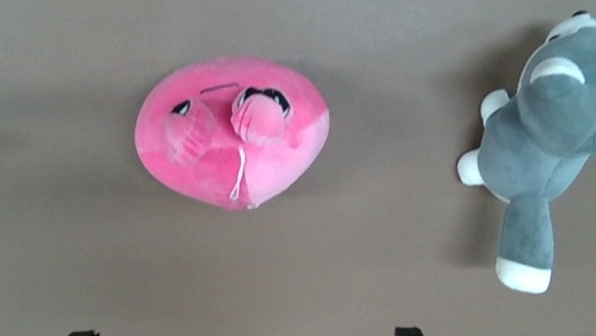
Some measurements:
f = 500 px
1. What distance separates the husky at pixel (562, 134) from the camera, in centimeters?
Around 44.6 centimeters
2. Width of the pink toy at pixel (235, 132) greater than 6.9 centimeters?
Yes
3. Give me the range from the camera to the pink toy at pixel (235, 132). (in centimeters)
Around 41.8 centimeters
